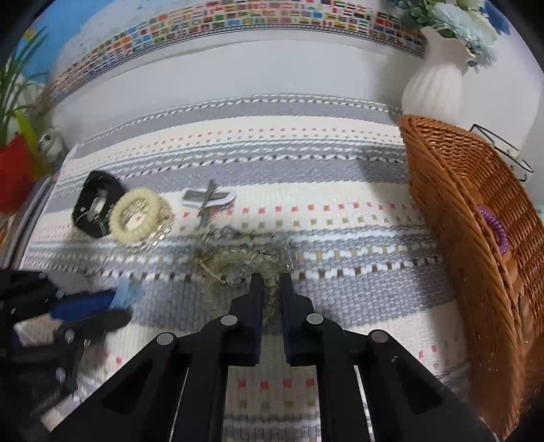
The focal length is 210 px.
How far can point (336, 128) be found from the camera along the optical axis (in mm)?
233

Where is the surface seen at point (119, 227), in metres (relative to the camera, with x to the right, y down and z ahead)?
(-0.131, 0.001, 0.147)

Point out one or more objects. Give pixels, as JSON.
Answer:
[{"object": "purple spiral hair tie", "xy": [493, 228]}, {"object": "plant", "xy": [8, 97]}, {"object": "white vase", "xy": [435, 85]}, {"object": "pale greenish bead bracelet", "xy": [238, 262]}, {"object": "brown wicker basket", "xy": [469, 238]}]

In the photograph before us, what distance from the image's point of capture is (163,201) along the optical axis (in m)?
0.165

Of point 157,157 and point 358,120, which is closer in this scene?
point 157,157

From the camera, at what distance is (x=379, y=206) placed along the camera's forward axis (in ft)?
0.537

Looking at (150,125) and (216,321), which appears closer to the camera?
(216,321)

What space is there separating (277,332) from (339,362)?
6.2 cm

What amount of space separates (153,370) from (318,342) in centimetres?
6.2

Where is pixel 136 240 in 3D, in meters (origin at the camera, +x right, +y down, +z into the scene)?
(-0.109, 0.012, 0.143)

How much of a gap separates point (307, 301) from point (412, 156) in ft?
0.438

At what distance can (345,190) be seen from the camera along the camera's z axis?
17.5cm

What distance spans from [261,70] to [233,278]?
0.288 m

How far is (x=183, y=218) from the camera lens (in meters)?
0.164

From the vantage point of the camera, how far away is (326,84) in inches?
10.34

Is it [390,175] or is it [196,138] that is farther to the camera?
[196,138]

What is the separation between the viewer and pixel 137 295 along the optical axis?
0.124m

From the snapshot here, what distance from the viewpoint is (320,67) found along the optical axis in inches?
9.48
